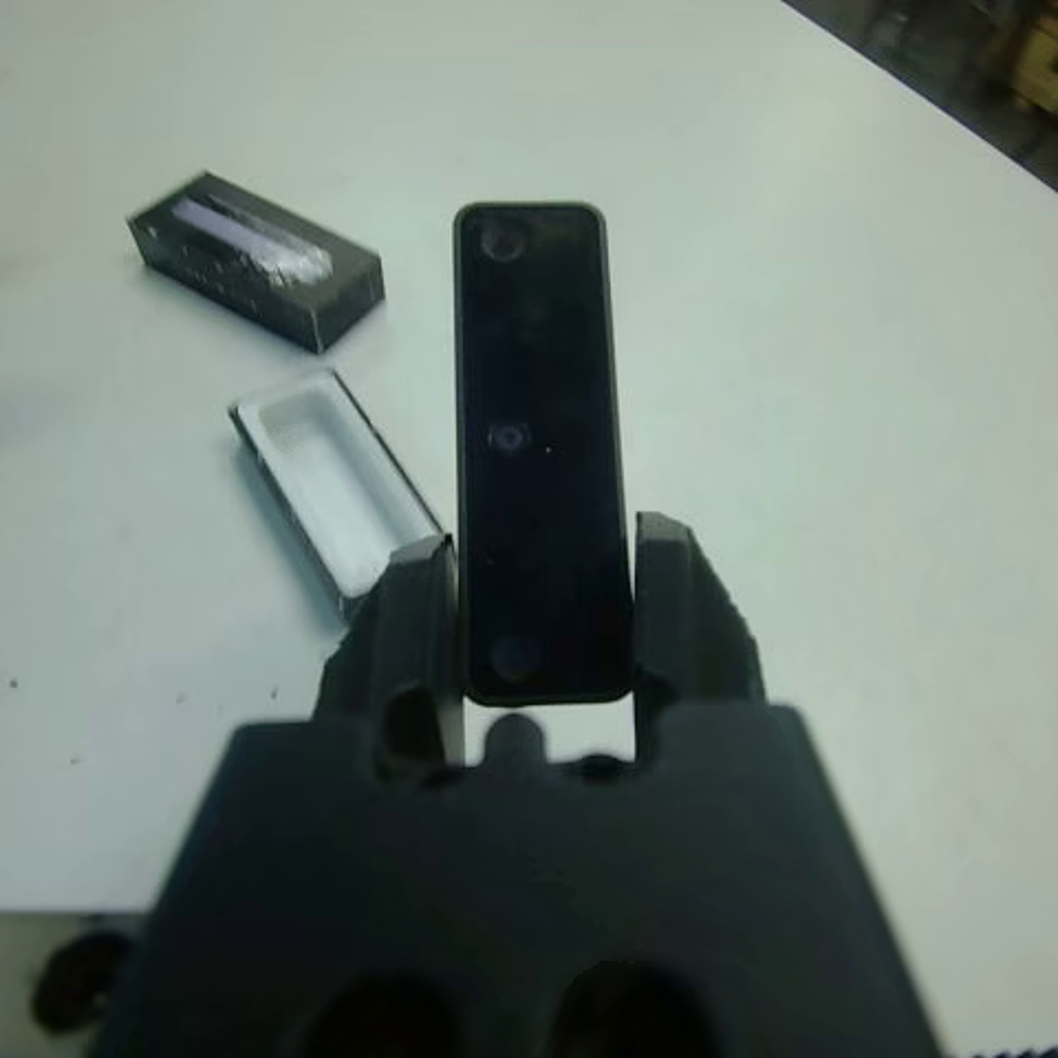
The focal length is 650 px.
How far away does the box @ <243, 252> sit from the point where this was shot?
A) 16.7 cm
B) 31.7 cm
B

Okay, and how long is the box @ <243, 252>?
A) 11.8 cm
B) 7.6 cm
A

